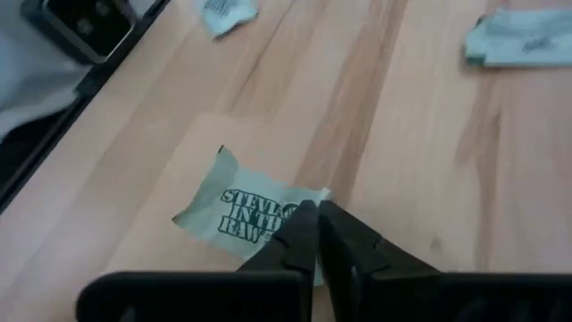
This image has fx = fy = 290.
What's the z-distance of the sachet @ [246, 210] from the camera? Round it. 5 in
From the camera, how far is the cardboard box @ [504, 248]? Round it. not in the image
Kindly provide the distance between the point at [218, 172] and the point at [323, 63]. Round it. 3 in
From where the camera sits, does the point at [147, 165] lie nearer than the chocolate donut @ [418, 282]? not in view
